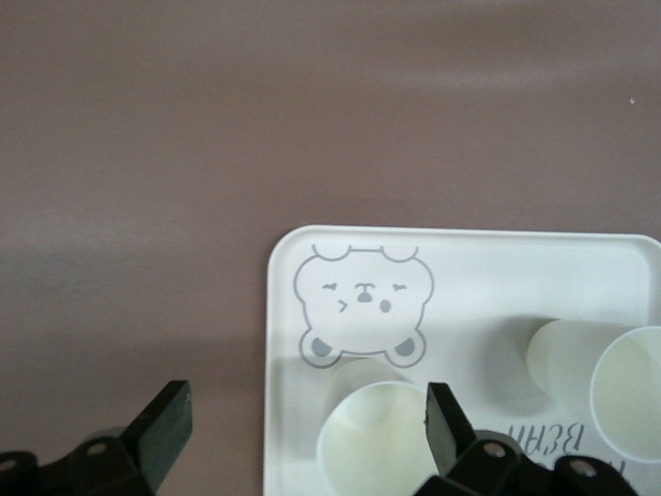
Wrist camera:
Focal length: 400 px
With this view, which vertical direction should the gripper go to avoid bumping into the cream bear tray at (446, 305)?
down
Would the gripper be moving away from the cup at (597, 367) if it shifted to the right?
no
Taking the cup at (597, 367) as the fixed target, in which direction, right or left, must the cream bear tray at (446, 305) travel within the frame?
right
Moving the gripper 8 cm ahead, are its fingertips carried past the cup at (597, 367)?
yes
